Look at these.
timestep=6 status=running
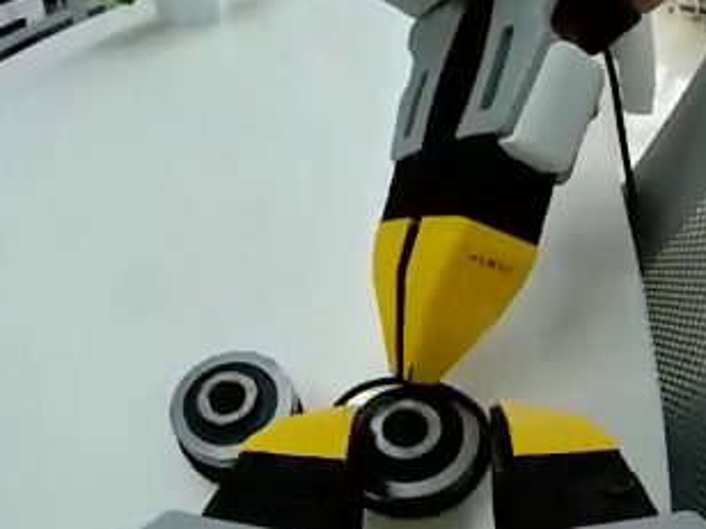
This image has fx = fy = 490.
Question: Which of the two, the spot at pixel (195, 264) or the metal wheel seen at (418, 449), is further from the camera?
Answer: The spot at pixel (195, 264).

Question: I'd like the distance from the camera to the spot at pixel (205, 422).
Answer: Approximately 14.1 centimetres.

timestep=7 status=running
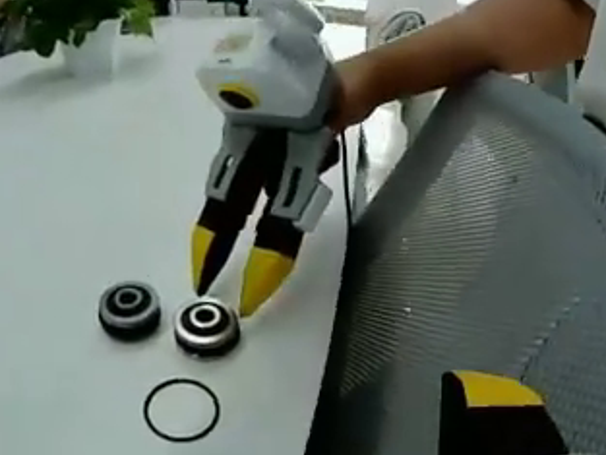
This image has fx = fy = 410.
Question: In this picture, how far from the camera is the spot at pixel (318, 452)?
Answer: Approximately 22.2 centimetres.

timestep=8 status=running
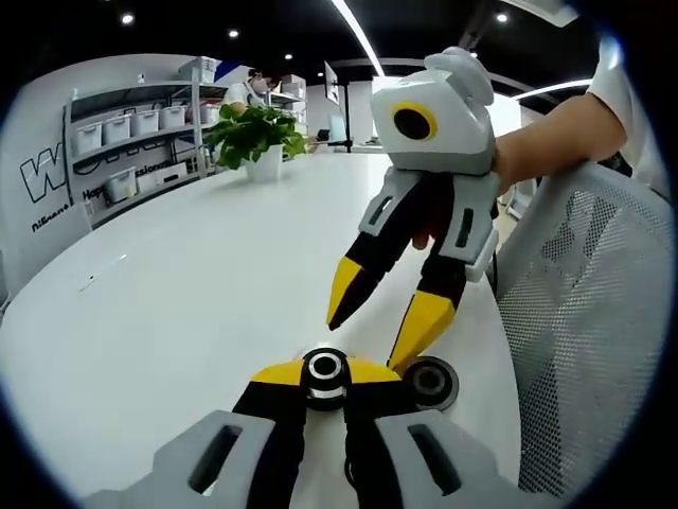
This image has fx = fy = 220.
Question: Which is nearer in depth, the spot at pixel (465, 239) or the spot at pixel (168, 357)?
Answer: The spot at pixel (465, 239).

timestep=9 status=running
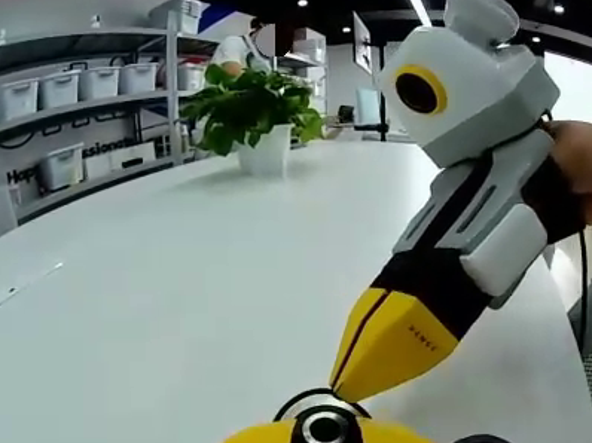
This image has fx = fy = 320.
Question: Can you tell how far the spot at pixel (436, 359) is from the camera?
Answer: Approximately 9.2 centimetres.

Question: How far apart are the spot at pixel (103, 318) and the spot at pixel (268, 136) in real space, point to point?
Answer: Approximately 61.6 centimetres.

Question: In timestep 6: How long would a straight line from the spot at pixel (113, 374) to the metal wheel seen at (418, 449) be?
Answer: Approximately 12.9 centimetres.

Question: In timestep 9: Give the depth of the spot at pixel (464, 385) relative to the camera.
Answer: Approximately 14.1 centimetres.

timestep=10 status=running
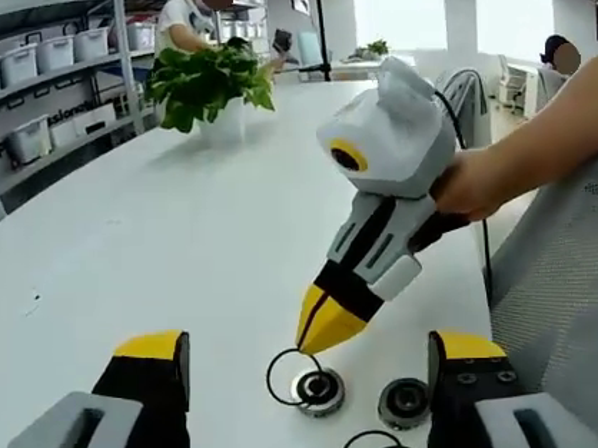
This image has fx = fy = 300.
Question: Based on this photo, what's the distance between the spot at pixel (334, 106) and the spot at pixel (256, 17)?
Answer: Approximately 408.9 centimetres.

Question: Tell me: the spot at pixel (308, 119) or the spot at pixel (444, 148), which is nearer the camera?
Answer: The spot at pixel (444, 148).

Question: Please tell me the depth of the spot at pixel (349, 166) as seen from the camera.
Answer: Approximately 19.7 centimetres.

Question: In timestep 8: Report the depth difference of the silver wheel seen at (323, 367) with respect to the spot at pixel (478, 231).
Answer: Approximately 2.3 centimetres.

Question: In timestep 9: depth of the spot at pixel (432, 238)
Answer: Approximately 13.0 centimetres.

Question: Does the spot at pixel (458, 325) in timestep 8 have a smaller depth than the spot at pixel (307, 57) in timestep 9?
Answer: Yes.

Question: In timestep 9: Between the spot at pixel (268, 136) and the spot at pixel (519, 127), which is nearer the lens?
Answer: The spot at pixel (519, 127).

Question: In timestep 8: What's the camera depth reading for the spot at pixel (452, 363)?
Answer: Approximately 13.6 centimetres.

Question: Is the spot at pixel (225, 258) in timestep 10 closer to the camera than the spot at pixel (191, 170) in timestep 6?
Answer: No.

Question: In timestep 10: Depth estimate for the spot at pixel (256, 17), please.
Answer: Approximately 396.4 centimetres.

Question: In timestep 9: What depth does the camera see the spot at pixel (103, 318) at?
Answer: Approximately 23.1 centimetres.

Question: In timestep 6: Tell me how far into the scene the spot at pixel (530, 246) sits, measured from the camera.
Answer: Approximately 12.0 centimetres.

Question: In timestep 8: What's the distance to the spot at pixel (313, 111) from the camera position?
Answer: Approximately 499.9 centimetres.

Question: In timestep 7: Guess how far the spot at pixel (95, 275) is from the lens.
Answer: Approximately 29.6 centimetres.

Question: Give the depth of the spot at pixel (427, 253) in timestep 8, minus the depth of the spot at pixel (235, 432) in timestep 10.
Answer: 7.6 centimetres.

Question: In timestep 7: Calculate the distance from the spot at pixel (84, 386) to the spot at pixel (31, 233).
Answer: Approximately 18.9 centimetres.

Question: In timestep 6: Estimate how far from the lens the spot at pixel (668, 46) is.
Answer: Approximately 282.0 centimetres.

